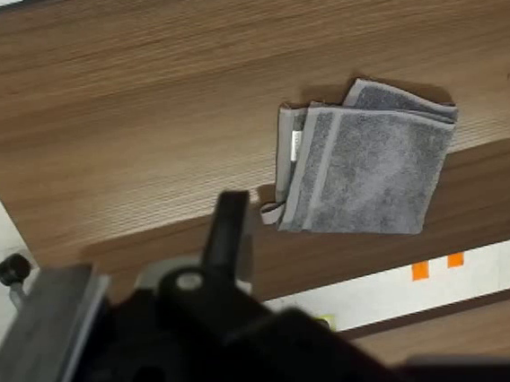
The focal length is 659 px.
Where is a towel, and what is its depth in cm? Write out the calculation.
Location: (374, 170)
Opposite edges: (276, 153), (444, 158)
Apparent size = sqrt((444 - 276)**2 + (158 - 153)**2) = 168 px
True size ~ 19.3 cm
Depth = focal length * true size / apparent size = 659 * 19.3 / 168 = 75.7 cm
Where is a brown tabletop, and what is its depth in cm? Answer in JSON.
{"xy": [151, 75], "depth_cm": 65.3}
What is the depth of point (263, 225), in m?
0.787
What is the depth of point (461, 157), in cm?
77.4
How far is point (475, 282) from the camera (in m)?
1.818
